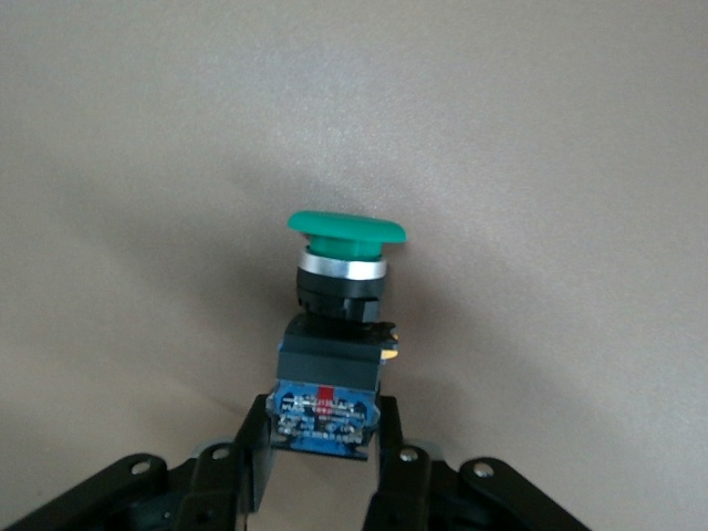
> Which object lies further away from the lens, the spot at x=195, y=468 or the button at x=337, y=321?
button at x=337, y=321
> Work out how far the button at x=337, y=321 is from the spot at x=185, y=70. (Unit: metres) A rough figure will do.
0.11
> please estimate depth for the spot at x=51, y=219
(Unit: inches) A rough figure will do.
6
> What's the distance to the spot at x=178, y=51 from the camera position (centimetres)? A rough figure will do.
15
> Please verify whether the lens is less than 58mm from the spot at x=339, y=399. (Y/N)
N
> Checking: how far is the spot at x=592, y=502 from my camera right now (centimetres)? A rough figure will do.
17
